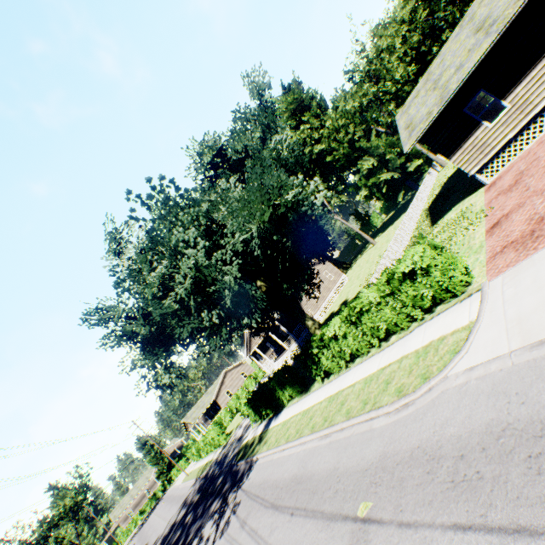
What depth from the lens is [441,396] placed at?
6.36m

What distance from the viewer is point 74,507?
4553cm

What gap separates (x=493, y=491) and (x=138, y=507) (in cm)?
9202

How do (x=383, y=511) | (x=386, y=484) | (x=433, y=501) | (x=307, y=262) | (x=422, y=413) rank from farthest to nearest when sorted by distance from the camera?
(x=307, y=262) → (x=422, y=413) → (x=386, y=484) → (x=383, y=511) → (x=433, y=501)

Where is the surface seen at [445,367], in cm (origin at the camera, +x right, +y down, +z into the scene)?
(433, 238, 682)

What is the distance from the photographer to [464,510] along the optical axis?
419cm

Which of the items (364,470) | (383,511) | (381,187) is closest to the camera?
(383,511)

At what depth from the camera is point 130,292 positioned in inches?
502

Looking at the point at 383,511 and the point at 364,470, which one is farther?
the point at 364,470

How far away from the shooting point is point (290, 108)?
130ft

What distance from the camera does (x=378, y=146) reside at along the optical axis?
35.0m

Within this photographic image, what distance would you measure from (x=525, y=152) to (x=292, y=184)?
12.1 meters

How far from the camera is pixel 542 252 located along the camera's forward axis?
6848 millimetres

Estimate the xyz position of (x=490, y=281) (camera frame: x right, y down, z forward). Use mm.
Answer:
(6362, 260, 7938)

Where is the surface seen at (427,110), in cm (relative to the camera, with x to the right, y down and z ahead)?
(822, -858, 1441)

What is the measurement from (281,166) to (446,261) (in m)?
37.0

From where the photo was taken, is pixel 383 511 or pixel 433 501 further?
pixel 383 511

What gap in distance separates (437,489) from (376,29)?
43.7 m

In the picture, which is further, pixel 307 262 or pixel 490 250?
pixel 307 262

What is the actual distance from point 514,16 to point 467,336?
13.0 meters

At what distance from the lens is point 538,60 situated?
38.2 ft

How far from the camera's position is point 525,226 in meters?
8.39

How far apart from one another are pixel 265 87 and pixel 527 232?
5341cm
